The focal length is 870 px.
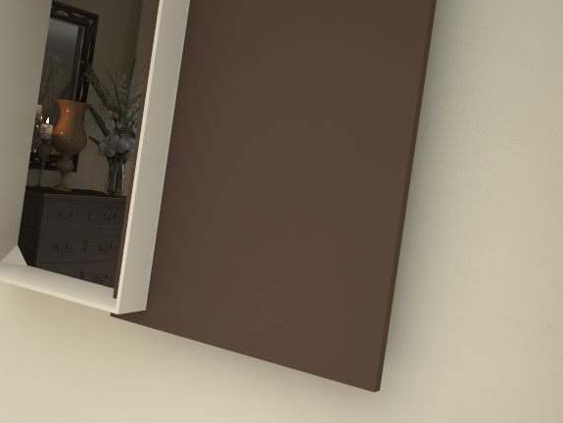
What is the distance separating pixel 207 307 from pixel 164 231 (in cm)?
30

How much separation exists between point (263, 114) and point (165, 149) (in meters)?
0.38

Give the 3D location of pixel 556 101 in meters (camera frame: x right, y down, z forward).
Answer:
(0.75, -0.30, 2.36)

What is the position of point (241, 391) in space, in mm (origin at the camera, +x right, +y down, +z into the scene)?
(-131, 583, 2850)

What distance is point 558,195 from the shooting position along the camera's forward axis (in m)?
2.36

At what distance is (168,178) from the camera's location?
9.39 feet

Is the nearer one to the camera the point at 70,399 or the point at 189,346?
the point at 189,346

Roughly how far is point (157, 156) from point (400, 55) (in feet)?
2.86

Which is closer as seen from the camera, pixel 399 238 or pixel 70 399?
pixel 399 238

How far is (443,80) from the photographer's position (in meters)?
2.53

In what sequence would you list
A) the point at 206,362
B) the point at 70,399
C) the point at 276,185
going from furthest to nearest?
the point at 70,399
the point at 206,362
the point at 276,185

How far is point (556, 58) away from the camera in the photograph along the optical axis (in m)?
2.37

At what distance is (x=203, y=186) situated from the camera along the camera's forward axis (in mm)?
2792

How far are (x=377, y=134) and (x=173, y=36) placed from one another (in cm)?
78

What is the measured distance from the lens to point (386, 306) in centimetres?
246

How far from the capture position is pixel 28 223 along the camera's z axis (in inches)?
184

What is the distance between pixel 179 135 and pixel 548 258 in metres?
1.22

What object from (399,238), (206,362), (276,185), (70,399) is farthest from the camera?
(70,399)

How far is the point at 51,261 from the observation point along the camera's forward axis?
4749 mm

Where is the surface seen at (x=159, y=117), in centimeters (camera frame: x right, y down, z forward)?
(-40, -31, 280)

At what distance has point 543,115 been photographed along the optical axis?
238 cm

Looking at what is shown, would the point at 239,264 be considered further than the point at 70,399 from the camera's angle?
No

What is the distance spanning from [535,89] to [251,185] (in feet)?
2.91
